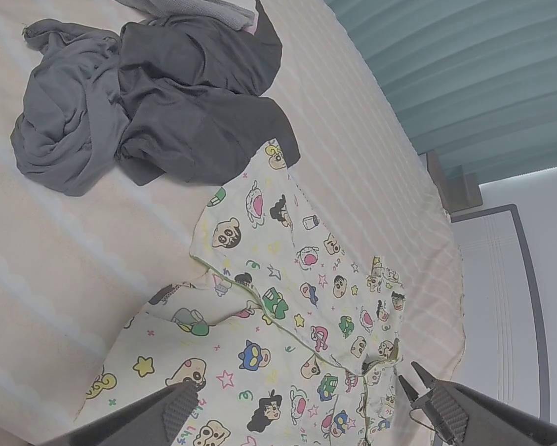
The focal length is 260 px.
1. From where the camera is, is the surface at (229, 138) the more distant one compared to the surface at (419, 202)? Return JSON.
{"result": false}
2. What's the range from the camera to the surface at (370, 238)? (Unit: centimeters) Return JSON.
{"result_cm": 61.2}
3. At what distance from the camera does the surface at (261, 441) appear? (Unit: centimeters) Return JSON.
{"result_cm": 26.8}
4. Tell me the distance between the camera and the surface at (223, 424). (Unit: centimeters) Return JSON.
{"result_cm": 24.7}
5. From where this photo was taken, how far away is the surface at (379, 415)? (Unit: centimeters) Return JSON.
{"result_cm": 40.6}
